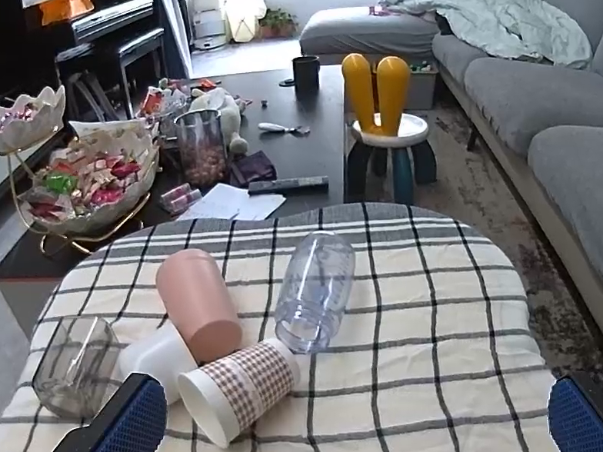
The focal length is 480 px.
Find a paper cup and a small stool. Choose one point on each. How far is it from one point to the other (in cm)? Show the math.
Paper cup: pixel (228, 393), depth ~ 34.9 cm
Small stool: pixel (373, 150), depth ~ 159.5 cm
Difference across the image ~ 46.5 cm
Depth difference = 159.5 - 34.9 = 124.6 cm
Distance = sqrt(difference across the image**2 + depth difference**2) = sqrt(46.5**2 + 124.6**2) = 133.0 cm
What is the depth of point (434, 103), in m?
2.469
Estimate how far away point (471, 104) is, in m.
1.790
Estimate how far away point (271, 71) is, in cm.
167.8
